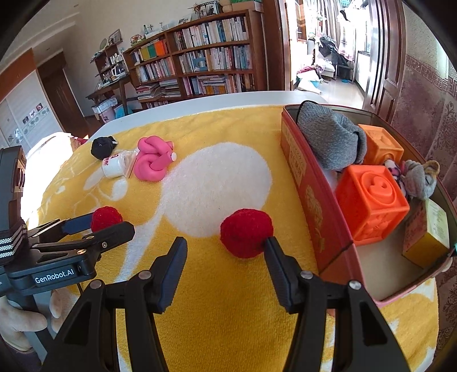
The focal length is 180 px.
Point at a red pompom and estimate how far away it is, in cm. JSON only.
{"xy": [245, 230], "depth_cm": 12.3}
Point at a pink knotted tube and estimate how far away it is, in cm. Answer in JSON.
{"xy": [156, 147], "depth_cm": 23.5}
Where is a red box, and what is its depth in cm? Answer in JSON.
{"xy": [338, 257], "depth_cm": 8.8}
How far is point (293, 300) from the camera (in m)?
0.06
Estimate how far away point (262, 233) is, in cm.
12.2
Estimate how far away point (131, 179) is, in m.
0.24
